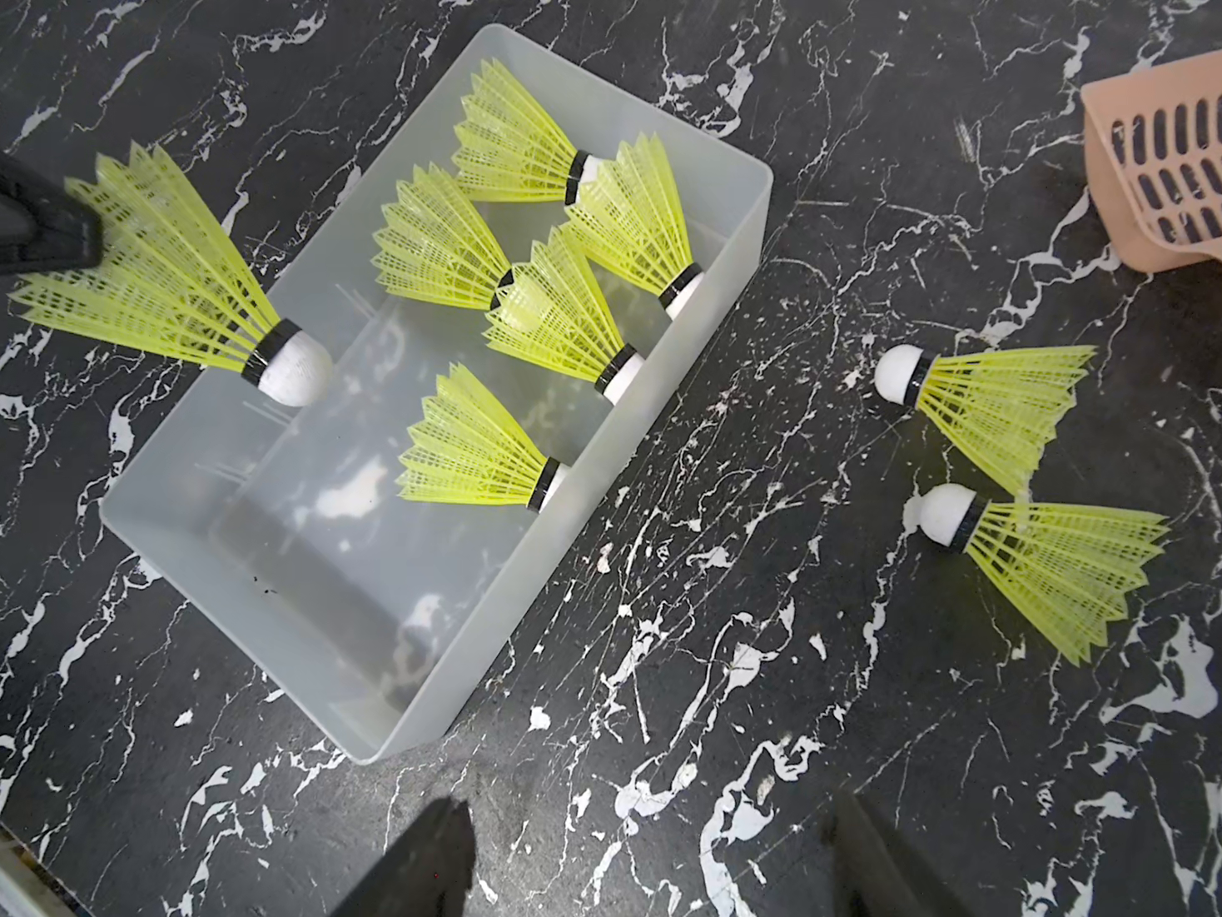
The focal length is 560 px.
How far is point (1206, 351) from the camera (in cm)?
27.0
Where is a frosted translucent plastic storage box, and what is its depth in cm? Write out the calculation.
Location: (370, 595)
Edge pixels: (297, 257), (603, 496)
Apparent size = √((603 - 297)² + (496 - 257)²) = 388 px
True size ≈ 18.2 cm
Depth = focal length × true size / apparent size = 560 × 18.2 / 388 = 26.3 cm
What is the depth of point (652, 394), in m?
0.260
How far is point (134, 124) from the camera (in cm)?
36.8
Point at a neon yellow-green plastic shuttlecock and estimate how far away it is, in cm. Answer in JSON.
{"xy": [443, 261], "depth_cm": 26.9}
